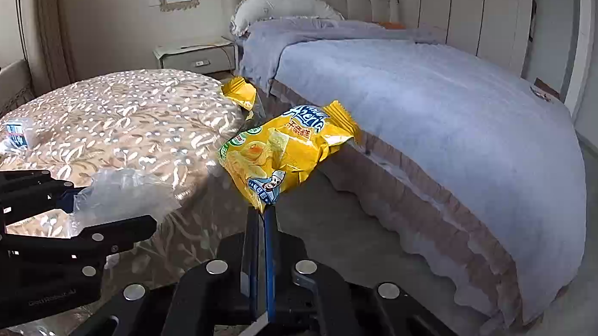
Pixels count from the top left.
Q: If the yellow snack wrapper at (x=267, y=159) were put where the nightstand at (x=206, y=55) is and the nightstand at (x=206, y=55) where the yellow snack wrapper at (x=267, y=159) is, would the nightstand at (x=206, y=55) be moving toward the camera?
A: yes
Q: Sweeping sideways from the photo's centre, which direction gets you to the plastic bag at (x=127, y=192) before you hit the edge, right or left?
A: left
